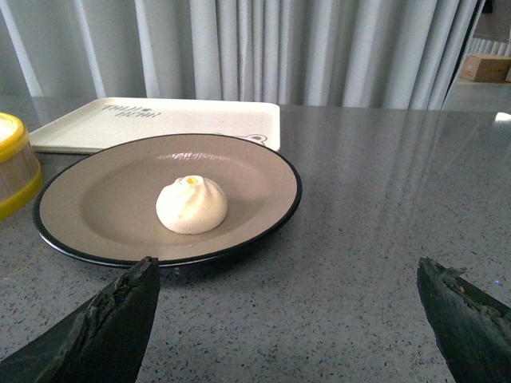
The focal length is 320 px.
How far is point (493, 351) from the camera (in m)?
0.071
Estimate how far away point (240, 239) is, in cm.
21.6
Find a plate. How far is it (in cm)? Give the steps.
Pixel: (94, 211)
Edge pixels: (36, 200), (299, 200)
Size in pixels = 299 - 36 = 263 px
Physical size ~ 21.1 cm
Distance from the camera = focal length * physical size / size in pixels = 320 * 21.1 / 263 = 25.7 cm
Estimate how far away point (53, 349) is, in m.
0.062
